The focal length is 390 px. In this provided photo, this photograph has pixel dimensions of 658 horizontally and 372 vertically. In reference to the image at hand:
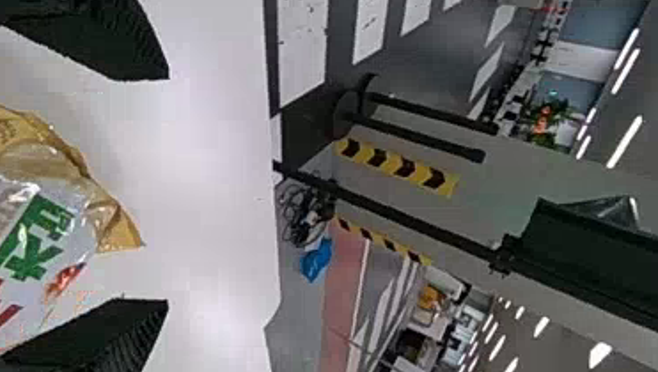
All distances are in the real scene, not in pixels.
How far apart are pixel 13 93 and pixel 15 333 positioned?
0.164 metres

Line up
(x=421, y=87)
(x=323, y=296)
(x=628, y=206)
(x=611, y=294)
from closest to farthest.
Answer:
(x=611, y=294) < (x=628, y=206) < (x=323, y=296) < (x=421, y=87)

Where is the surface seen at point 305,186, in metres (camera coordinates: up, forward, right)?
(-0.006, 2.391, -0.146)

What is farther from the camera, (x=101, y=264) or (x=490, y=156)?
(x=490, y=156)

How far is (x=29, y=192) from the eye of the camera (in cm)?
23.0

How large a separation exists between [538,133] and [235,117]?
416.78 inches

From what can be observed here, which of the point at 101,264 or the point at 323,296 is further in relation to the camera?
the point at 323,296

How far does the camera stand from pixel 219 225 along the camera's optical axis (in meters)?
0.506

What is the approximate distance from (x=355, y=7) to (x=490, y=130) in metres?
1.106

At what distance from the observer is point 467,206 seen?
2285 mm

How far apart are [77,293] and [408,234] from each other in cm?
237.6

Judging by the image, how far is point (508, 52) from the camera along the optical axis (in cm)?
876.9

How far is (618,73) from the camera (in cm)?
1126.3

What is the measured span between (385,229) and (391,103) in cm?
86.3

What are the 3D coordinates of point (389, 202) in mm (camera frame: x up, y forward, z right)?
(-112, 2557, 393)

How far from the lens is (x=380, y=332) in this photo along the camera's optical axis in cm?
748.5

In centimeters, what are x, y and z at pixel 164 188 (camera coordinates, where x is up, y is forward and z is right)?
(-0.3, 40.0, -17.5)

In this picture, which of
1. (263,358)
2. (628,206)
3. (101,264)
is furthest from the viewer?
(628,206)

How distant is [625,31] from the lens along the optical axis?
39.156ft

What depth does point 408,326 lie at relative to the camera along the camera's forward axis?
10.704 meters

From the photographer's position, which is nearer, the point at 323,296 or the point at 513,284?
the point at 513,284

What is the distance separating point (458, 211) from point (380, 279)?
344.5cm

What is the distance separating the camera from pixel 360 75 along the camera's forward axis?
99.98 inches
